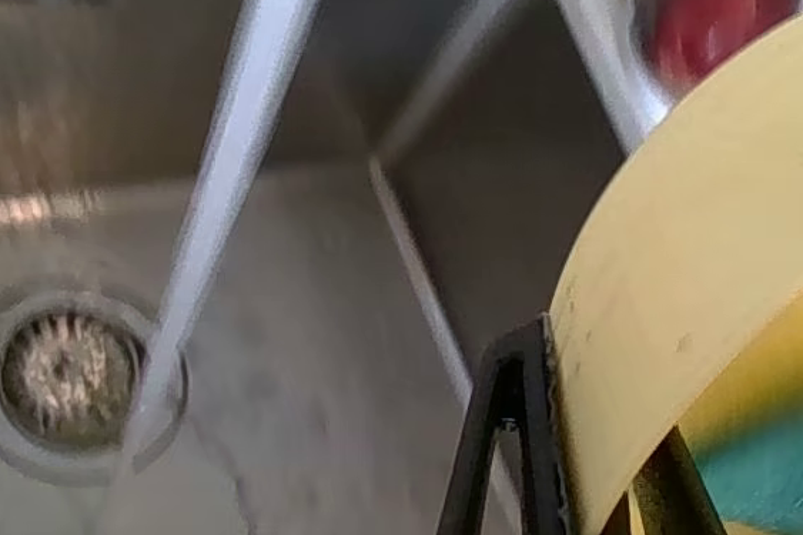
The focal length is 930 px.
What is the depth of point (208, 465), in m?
0.52
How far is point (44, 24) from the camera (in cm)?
39.4
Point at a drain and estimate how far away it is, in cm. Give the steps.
Position in the image: (50, 367)
Opposite edges: (23, 469), (75, 287)
Size in pixels = sqrt((75 - 23)**2 + (469 - 287)**2) = 189 px
True size ~ 10.7 cm
Distance = focal length * true size / size in pixels = 930 * 10.7 / 189 = 52.7 cm
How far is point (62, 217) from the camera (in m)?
0.52
